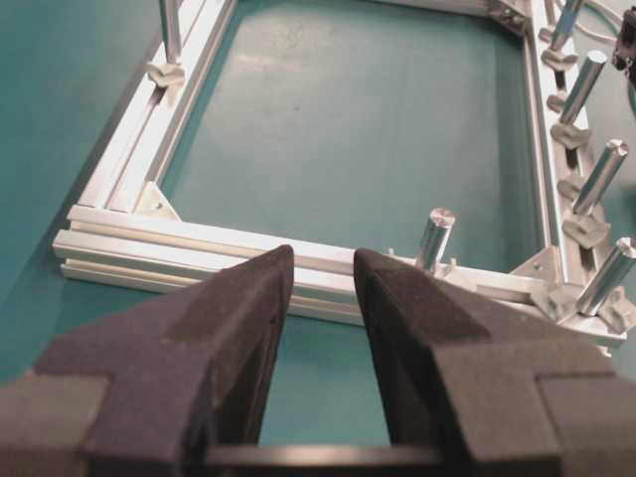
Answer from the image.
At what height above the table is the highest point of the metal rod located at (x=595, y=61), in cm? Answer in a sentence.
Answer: Its top is 8.2 centimeters up.
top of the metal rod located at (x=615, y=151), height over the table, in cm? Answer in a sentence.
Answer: Its top is 8.3 centimeters up.
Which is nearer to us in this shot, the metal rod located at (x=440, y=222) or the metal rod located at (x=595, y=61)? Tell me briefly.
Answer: Looks like the metal rod located at (x=440, y=222).
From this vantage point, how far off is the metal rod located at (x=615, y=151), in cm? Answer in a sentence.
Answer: The camera is 33.5 centimeters from the metal rod located at (x=615, y=151).
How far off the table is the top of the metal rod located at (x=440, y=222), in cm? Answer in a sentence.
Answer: Its top is 8.1 centimeters up.
